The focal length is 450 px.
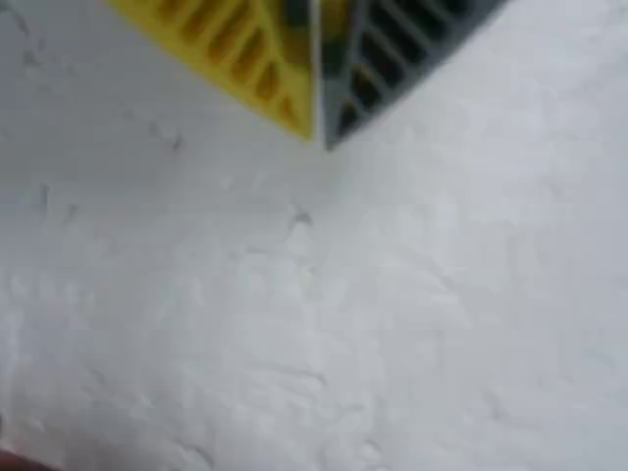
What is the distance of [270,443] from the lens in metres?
0.15

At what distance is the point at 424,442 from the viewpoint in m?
0.14

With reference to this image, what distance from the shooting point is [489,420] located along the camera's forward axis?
0.474ft

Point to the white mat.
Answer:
(393, 325)

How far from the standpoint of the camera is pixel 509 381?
0.486 ft

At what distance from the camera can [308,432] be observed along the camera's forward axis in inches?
5.74

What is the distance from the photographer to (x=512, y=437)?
0.14 metres

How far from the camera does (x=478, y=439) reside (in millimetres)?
143

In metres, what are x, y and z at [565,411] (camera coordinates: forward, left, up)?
(0.144, -0.085, -0.059)

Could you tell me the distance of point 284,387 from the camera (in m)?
0.15
